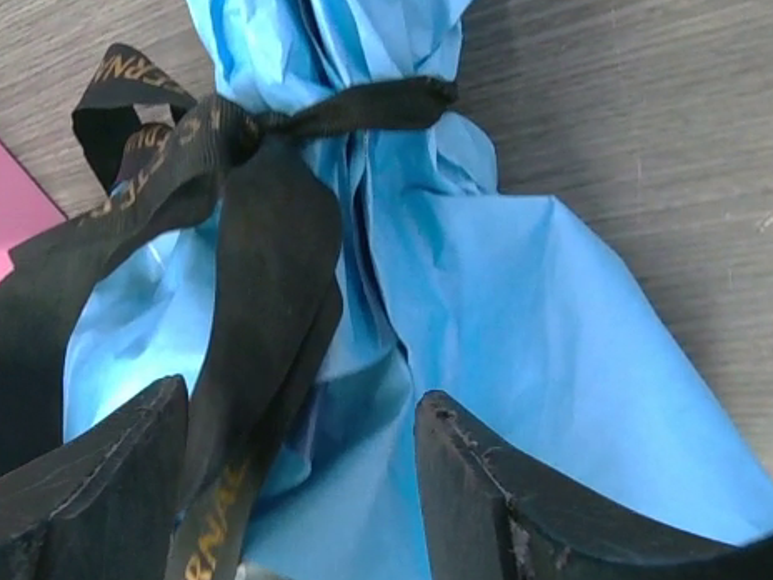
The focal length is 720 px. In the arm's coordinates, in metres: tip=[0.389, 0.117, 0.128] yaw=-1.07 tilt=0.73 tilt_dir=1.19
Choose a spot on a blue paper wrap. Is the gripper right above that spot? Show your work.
Blue paper wrap: pixel (502, 315)
Where the gripper would land: (297, 399)
Gap right in the picture: about 0.029 m
Gap up in the picture: about 0.008 m
Picture right, in the arm's axes = (cos(yaw), sin(yaw)) = (cos(-1.07), sin(-1.07)) = (0.480, -0.877)
Picture up, in the arm's axes = (-sin(yaw), cos(yaw)) = (0.877, 0.480)
Move = gap right * picture right + gap up * picture up = 0.029 * (0.480, -0.877) + 0.008 * (0.877, 0.480) = (0.021, -0.022) m
Target = tip + move = (0.389, 0.117) + (0.021, -0.022) = (0.410, 0.095) m
Distance to move = sqrt(0.021^2 + (-0.022)^2) = 0.030 m
Lined up (within 0.02 m)? 0.030 >= 0.02, so no
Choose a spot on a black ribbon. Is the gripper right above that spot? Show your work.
Black ribbon: pixel (197, 164)
Where the gripper would land: (297, 399)
Gap right in the picture: about -0.030 m
Gap up in the picture: about 0.045 m
Picture right, in the arm's axes = (cos(yaw), sin(yaw)) = (cos(-1.07), sin(-1.07)) = (0.480, -0.877)
Picture up, in the arm's axes = (-sin(yaw), cos(yaw)) = (0.877, 0.480)
Move = gap right * picture right + gap up * picture up = -0.030 * (0.480, -0.877) + 0.045 * (0.877, 0.480) = (0.025, 0.048) m
Target = tip + move = (0.389, 0.117) + (0.025, 0.048) = (0.414, 0.165) m
Distance to move = sqrt(0.025^2 + 0.048^2) = 0.054 m
Lined up (within 0.02 m)? 0.054 >= 0.02, so no
